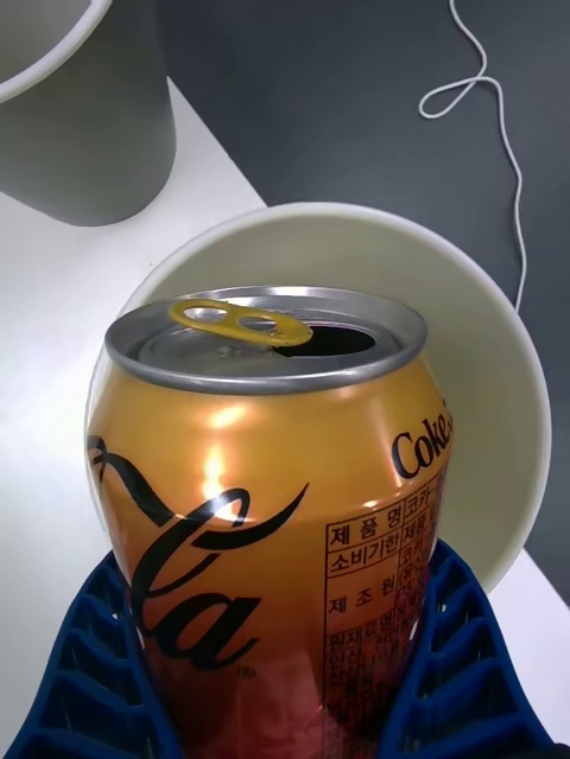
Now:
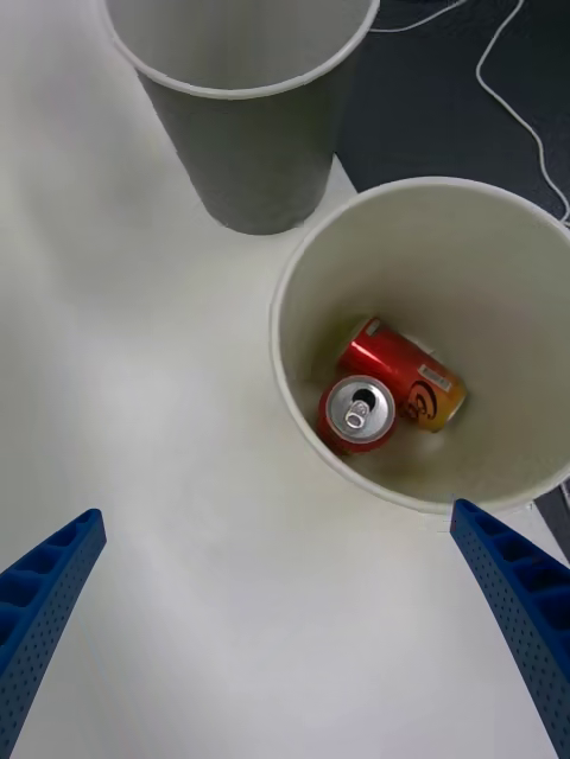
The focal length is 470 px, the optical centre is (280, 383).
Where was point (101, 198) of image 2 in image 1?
out of view
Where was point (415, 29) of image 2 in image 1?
out of view
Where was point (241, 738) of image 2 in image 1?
out of view
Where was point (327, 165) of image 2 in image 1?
[162, 122]
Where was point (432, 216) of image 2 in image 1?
[289, 238]
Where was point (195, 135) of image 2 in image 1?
out of view
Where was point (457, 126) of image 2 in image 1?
[334, 5]
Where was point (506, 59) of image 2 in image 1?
out of view
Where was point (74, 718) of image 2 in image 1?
out of view
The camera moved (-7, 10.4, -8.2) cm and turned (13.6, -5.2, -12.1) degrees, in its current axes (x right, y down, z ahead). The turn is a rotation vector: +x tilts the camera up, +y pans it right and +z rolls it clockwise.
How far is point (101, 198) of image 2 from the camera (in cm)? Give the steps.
Match in image 1: out of view, so can't triangulate
Depth ≈ 58.7 cm
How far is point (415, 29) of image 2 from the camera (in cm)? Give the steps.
Match in image 1: out of view, so can't triangulate
Depth ≈ 67.4 cm
